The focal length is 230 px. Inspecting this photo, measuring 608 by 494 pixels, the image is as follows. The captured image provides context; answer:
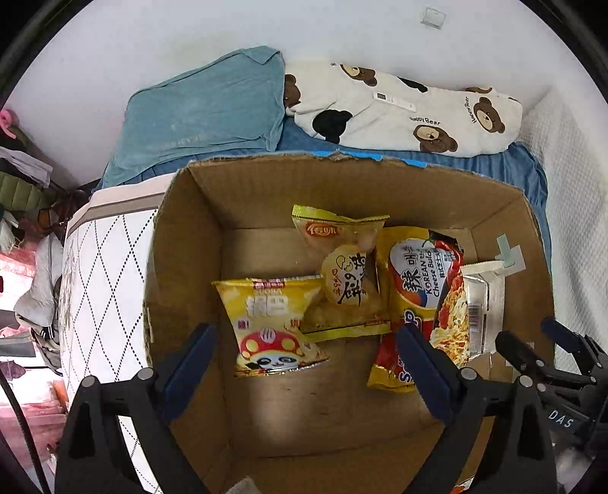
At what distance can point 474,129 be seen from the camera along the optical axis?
57.1cm

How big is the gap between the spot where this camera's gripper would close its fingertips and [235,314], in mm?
49

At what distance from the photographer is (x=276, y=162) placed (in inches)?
4.93

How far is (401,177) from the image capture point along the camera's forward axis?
141 millimetres

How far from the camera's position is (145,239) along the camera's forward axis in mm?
199

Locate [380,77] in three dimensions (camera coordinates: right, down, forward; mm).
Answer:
(231, -543, 522)

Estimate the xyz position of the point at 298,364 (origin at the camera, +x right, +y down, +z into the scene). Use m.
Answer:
(-0.003, 0.072, 0.145)

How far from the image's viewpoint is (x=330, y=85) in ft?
1.747

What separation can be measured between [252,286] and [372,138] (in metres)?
0.611

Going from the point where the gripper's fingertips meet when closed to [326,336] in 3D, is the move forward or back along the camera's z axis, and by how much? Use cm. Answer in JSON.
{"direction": "forward", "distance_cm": 4.8}

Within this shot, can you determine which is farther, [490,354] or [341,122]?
[341,122]

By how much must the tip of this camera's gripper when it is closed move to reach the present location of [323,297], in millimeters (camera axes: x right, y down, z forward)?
(14, -6, 37)

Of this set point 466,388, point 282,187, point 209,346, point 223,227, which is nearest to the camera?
point 466,388

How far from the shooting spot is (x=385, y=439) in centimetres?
16.2

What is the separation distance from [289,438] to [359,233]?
7.38 inches

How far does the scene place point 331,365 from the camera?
0.180 m

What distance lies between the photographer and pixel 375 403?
17.2cm

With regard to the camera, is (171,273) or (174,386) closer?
(174,386)

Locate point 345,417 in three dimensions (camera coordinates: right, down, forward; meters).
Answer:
(0.037, 0.141, 0.168)

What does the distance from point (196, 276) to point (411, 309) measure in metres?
0.163

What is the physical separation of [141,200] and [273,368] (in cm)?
22.6

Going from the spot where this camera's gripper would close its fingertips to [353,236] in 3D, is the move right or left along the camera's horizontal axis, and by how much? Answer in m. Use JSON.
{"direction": "right", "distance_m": 0.039}

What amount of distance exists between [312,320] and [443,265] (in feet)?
0.410

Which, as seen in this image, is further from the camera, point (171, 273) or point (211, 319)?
point (211, 319)

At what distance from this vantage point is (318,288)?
0.514ft

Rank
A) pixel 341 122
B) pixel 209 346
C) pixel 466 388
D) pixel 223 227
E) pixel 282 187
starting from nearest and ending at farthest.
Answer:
pixel 466 388, pixel 209 346, pixel 282 187, pixel 223 227, pixel 341 122

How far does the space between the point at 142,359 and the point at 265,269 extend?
0.523ft
